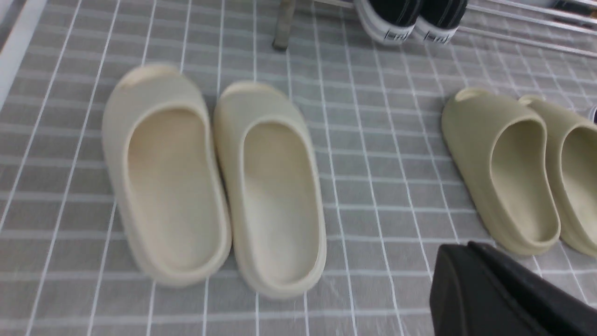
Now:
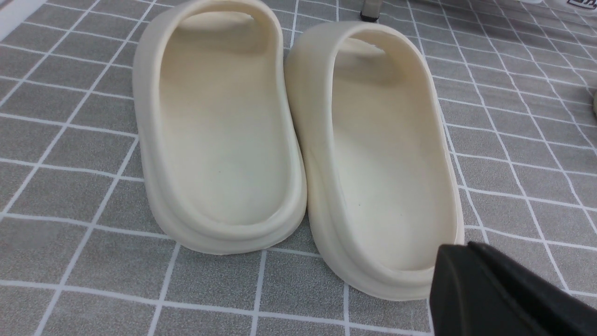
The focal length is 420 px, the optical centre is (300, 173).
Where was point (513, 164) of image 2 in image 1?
[372, 181]
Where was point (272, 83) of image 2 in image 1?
[202, 157]
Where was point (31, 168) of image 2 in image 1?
[50, 239]
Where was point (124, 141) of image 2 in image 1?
[107, 205]
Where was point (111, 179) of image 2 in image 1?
[104, 240]
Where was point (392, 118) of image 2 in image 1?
[288, 165]
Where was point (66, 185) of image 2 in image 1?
[77, 247]
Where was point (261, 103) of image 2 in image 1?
[196, 171]
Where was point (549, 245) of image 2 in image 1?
[384, 242]
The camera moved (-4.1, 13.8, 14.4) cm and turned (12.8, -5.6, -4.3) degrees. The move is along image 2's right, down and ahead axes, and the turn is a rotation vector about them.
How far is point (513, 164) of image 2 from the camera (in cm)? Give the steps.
Same point in image 1: (372, 181)
Lens distortion: small
Corrected for the turn = (372, 181) rotated by (-12.8, 5.6, 4.3) degrees = (414, 286)
Parallax in y = 286 − 164 = 122 px
Pixels from centre = 286 − 173 = 113 px
Depth = (focal length × move down − pixels from centre × move ahead) ÷ parallax = (420 × 13.8 − 113 × 14.4) ÷ 122 = (5796 − 1627.2) ÷ 122 = 4168.8 ÷ 122 = 34.2 cm
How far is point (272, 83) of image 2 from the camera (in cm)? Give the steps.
Same point in image 1: (202, 157)
Lens distortion: small
Corrected for the turn = (202, 157) rotated by (-12.8, 5.6, 4.3) degrees = (241, 245)
Parallax in y = 245 − 83 = 162 px
Pixels from centre = 245 − 173 = 72 px
Depth = (focal length × move down − pixels from centre × move ahead) ÷ parallax = (420 × 13.8 − 72 × 14.4) ÷ 162 = (5796 − 1036.8) ÷ 162 = 4759.2 ÷ 162 = 29.4 cm
